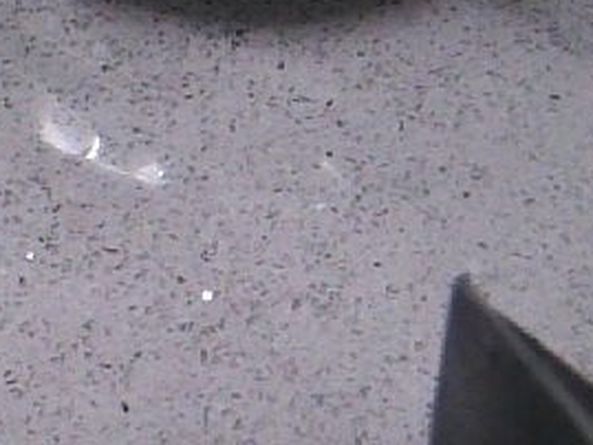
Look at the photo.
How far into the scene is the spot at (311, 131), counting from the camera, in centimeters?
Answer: 34 centimeters.
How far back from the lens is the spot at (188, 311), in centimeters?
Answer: 31 centimeters.
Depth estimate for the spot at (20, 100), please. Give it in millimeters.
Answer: 329 millimeters.
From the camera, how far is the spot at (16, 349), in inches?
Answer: 12 inches.
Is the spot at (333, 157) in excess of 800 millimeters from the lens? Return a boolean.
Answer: False
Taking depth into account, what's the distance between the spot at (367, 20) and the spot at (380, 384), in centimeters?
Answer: 12 centimeters.
